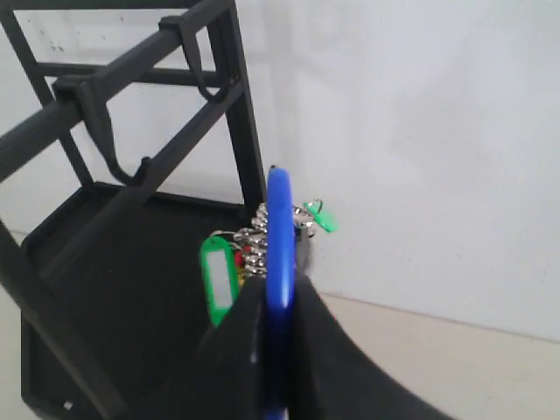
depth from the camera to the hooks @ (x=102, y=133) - 20.2 centimeters
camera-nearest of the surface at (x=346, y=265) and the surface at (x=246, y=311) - the surface at (x=246, y=311)
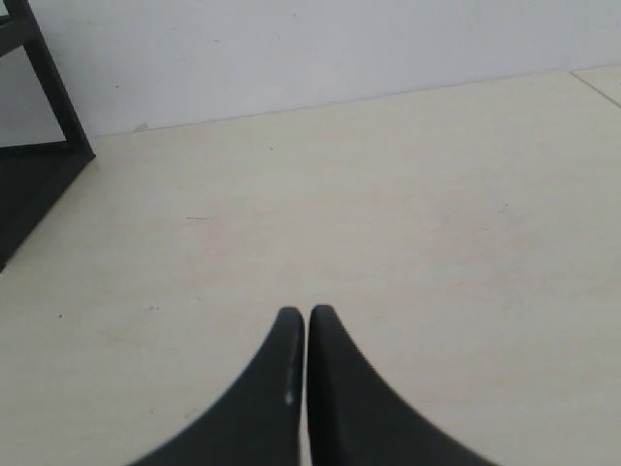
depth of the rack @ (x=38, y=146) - 63.1 centimeters
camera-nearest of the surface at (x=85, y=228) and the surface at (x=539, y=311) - the surface at (x=539, y=311)
